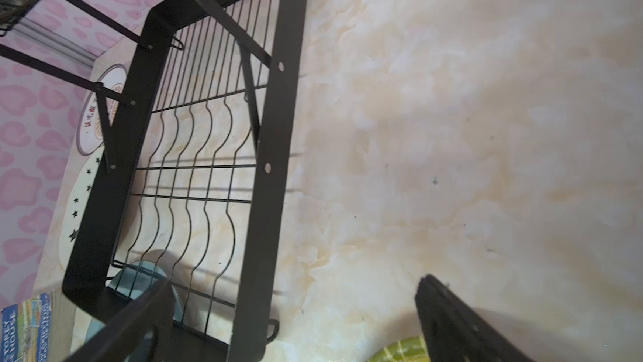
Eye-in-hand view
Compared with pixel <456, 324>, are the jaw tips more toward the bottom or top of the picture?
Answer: top
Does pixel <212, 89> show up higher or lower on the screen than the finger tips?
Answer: higher
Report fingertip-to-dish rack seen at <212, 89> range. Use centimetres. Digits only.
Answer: 34
